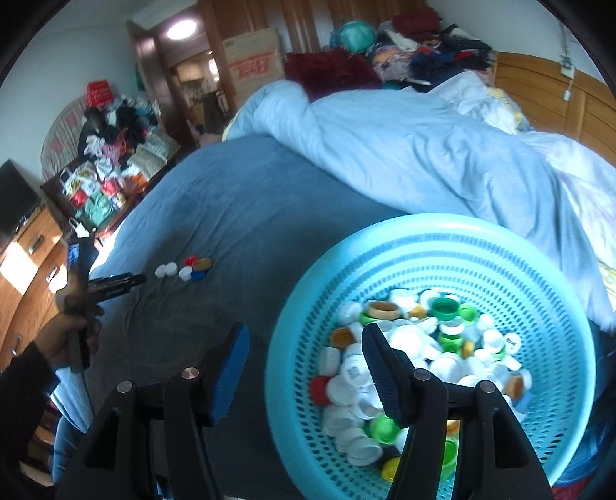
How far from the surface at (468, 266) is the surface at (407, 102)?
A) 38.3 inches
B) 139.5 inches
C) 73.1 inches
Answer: A
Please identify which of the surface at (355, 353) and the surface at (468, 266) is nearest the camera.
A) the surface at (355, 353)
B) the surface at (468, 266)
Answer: A
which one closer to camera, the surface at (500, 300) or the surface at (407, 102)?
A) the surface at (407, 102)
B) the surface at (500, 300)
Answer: B
